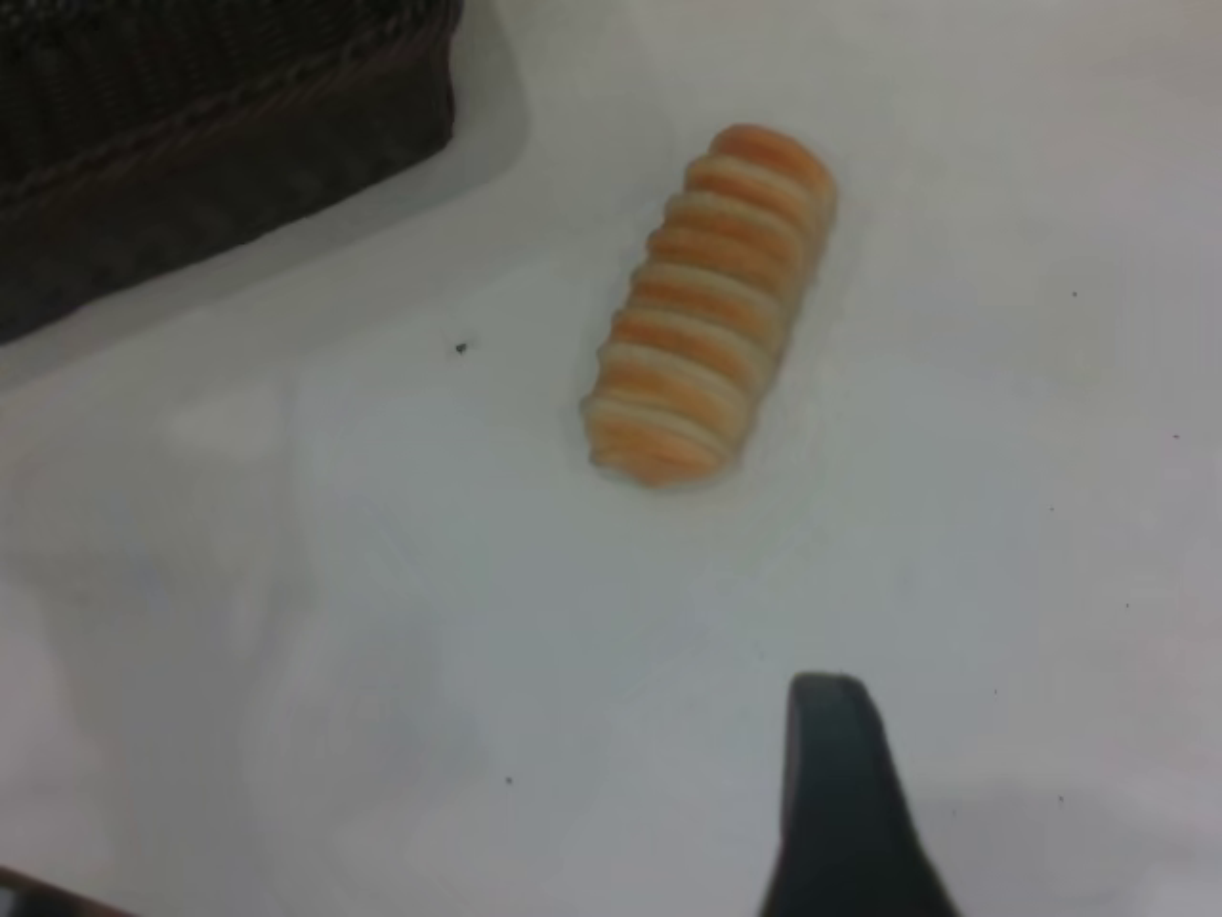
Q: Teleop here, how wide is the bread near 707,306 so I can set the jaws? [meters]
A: Roughly 0.065 m.
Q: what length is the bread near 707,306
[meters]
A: Roughly 0.144 m.
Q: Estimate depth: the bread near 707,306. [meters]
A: Roughly 0.426 m.
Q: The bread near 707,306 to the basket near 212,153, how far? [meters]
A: Roughly 0.190 m.
